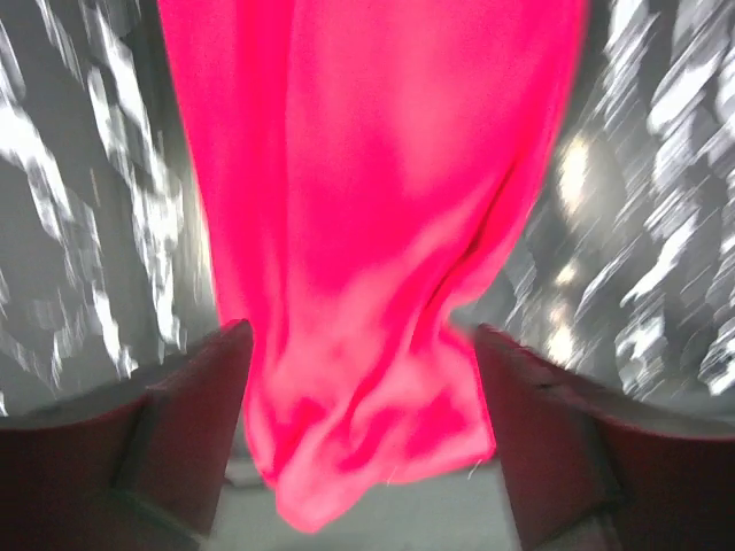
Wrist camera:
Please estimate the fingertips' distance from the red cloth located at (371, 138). ~12.5 centimeters
